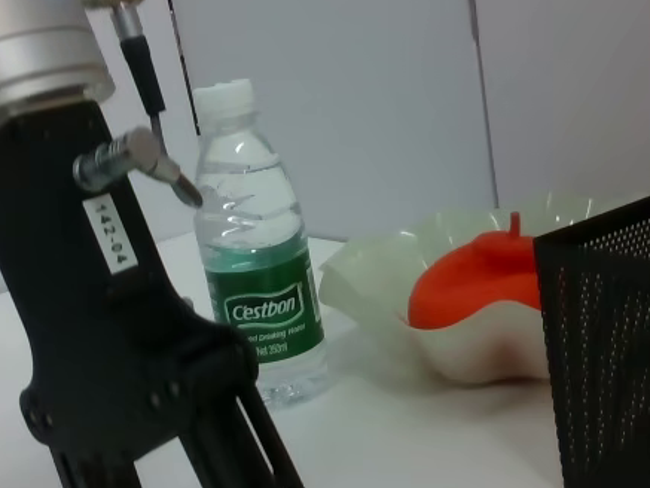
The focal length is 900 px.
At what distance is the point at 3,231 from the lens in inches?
9.64

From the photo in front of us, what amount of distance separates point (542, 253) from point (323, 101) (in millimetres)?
472

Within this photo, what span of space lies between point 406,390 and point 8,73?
1.038ft

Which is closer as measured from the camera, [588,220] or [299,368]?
[588,220]

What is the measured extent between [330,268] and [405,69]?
0.22m

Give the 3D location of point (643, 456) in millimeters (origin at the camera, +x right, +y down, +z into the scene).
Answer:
(113, 75, 328)

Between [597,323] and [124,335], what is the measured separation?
174 mm

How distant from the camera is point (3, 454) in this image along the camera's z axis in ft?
1.64

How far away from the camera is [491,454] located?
1.360 ft

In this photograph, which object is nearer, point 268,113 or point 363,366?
point 363,366

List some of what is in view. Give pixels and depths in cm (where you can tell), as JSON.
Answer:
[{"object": "red-orange round orange", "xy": [476, 281], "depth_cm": 48.1}, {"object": "pale-green wavy-rimmed glass fruit plate", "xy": [380, 281]}]

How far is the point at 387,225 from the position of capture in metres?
0.77

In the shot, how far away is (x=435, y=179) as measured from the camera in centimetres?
71.0

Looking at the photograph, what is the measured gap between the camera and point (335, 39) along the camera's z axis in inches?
29.59

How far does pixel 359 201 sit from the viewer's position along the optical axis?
2.600 ft

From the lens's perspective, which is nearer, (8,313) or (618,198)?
(618,198)

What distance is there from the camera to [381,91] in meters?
0.73

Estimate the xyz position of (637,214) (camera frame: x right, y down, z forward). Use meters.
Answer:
(0.125, -0.012, 0.372)
